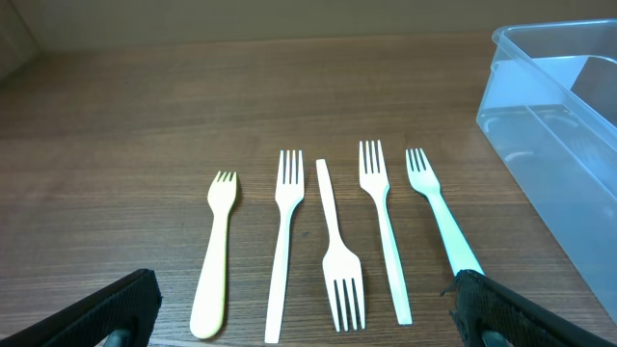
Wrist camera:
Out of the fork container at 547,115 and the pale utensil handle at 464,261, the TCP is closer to the pale utensil handle.
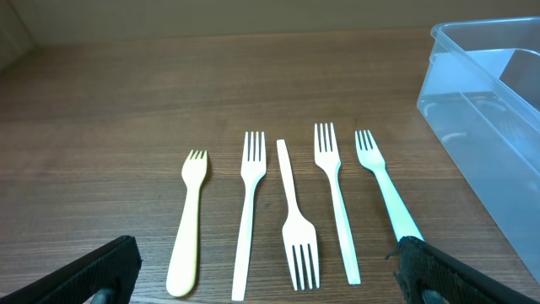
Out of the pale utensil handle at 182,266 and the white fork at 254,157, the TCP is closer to the pale utensil handle.
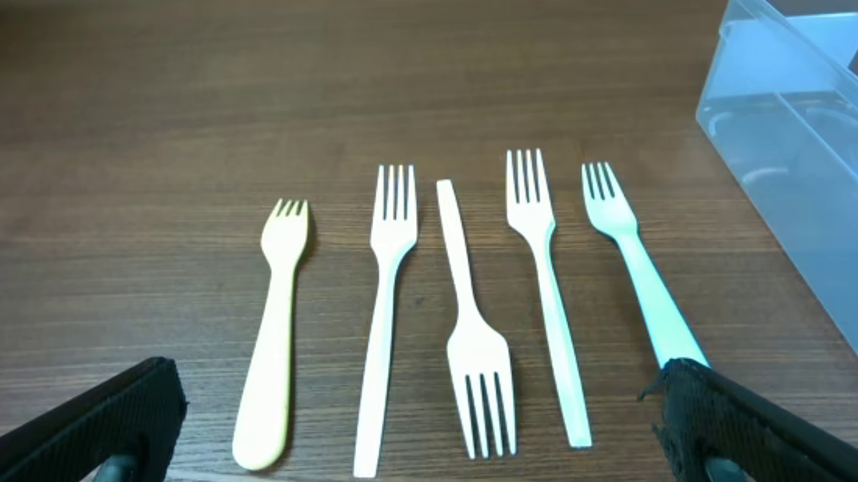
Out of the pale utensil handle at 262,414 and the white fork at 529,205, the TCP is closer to the pale utensil handle.
